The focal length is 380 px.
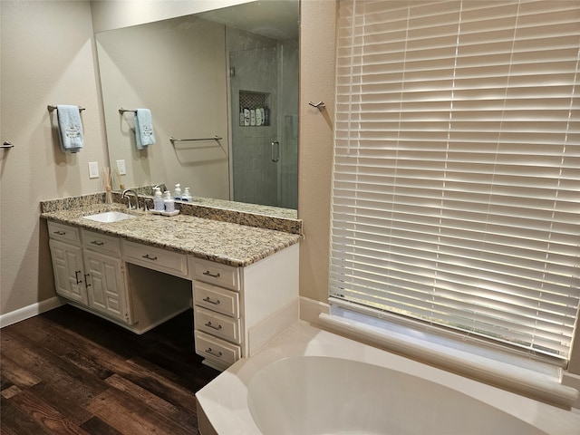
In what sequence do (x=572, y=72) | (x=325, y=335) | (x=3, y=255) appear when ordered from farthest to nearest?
(x=3, y=255) > (x=325, y=335) > (x=572, y=72)

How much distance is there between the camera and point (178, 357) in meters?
2.40

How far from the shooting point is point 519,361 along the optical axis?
180 cm

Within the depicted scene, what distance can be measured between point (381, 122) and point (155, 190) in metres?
1.79

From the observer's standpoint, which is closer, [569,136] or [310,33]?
[569,136]

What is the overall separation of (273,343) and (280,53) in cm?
165

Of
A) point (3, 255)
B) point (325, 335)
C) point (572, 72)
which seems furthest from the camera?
point (3, 255)

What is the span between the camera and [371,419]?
6.43ft

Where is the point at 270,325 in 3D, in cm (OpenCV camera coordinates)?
(-11, 61, 217)

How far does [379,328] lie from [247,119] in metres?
1.51

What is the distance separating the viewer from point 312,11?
2.01 metres

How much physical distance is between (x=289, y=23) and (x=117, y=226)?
164cm

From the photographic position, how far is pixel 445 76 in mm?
1729

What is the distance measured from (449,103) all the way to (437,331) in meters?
1.12

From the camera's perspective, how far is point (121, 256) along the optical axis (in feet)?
8.05

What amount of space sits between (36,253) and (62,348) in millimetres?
817

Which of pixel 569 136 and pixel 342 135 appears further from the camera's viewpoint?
pixel 342 135

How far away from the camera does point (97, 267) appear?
263 centimetres

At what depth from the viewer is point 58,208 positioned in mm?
2922

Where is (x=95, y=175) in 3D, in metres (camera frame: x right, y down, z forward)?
(-1.59, -0.34, 3.14)

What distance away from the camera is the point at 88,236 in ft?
8.57

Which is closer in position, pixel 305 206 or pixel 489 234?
pixel 489 234

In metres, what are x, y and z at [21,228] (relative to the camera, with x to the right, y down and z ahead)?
(-1.92, 0.08, 2.75)
